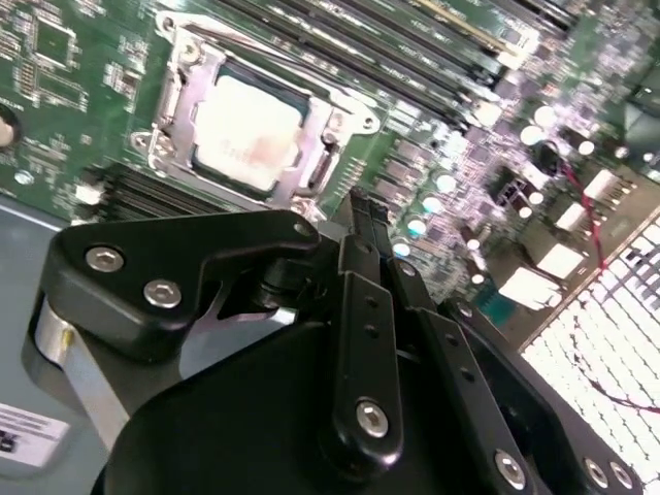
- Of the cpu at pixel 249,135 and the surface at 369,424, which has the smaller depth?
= surface at 369,424
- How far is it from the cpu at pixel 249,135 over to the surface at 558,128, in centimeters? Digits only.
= 13.9
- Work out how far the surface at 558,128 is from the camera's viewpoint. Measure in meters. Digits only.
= 0.182
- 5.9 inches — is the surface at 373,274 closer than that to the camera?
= Yes.
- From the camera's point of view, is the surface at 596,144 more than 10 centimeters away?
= Yes.
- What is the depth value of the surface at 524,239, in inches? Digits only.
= 8.0
